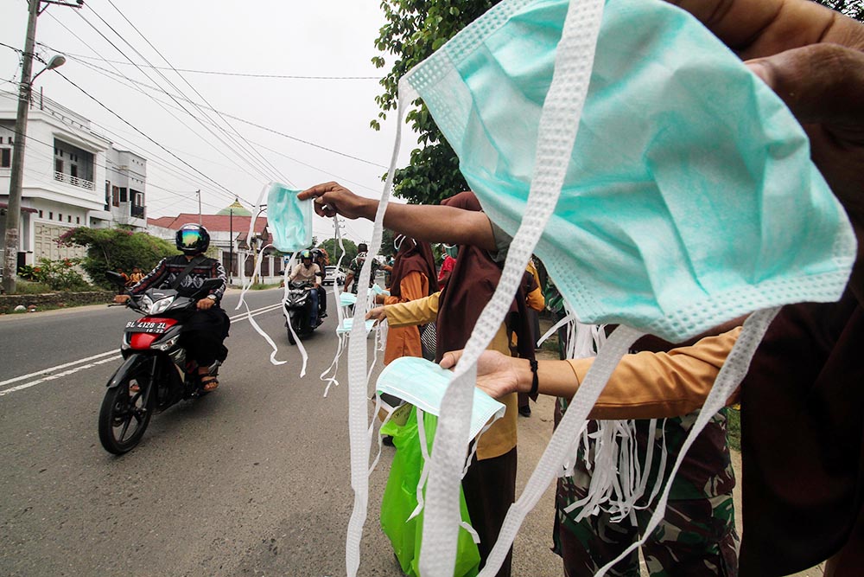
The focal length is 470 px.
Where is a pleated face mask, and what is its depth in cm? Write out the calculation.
Pixel: (289, 218)
Edge pixels: (277, 182), (297, 250)
Apparent span = sqrt((297 - 277)^2 + (250 - 182)^2) = 71 px
Actual span ≈ 16.1 cm
Distance from the camera = focal length * actual span / apparent span = 470 * 16.1 / 71 = 106.6 cm
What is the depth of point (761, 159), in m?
0.467
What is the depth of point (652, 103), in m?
0.488
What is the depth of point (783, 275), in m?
0.476
